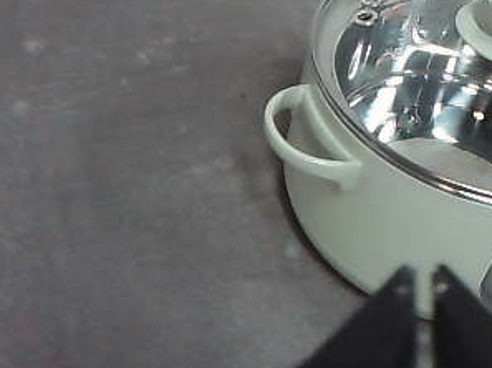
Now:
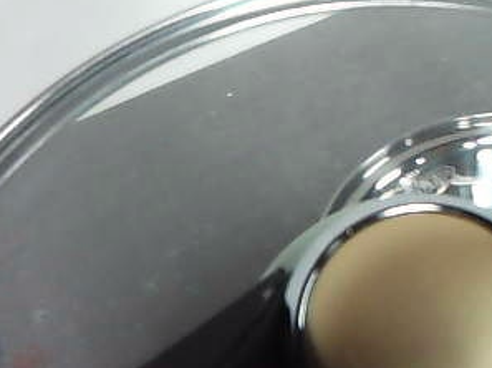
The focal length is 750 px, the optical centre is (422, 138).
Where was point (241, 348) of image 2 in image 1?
on the gripper
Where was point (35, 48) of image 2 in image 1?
out of view
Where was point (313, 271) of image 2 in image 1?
moved
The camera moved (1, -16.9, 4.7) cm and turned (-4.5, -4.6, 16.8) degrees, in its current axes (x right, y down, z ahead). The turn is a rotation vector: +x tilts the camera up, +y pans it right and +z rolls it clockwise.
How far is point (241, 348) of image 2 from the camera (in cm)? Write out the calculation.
Same point in image 1: it moves with the camera, so can't triangulate
Depth ≈ 9.9 cm
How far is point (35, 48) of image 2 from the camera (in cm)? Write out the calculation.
Same point in image 1: out of view, so can't triangulate
Depth ≈ 66.6 cm
